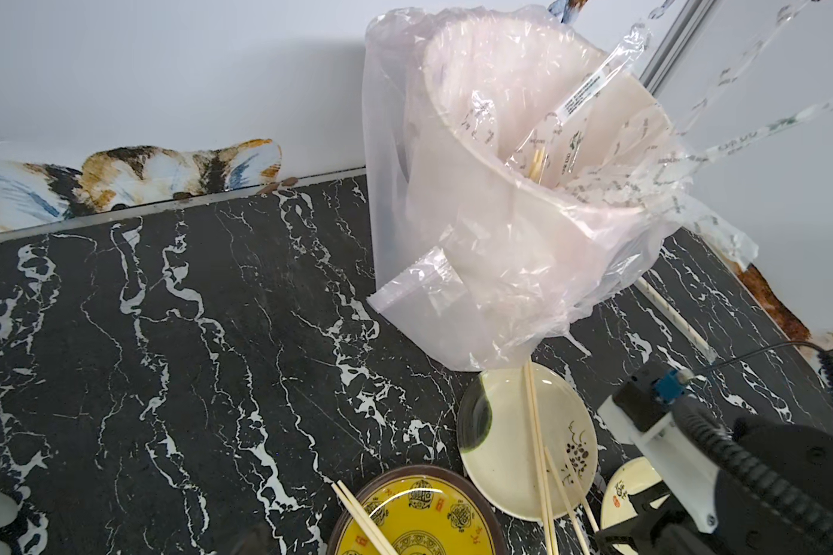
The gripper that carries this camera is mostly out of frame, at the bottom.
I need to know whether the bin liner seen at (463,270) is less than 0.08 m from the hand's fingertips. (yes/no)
no
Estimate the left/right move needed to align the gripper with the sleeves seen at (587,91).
I'd say 9.8 cm right.
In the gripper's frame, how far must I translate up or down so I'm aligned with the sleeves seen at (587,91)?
Move 9.8 cm up.
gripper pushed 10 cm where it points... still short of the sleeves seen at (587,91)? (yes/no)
yes
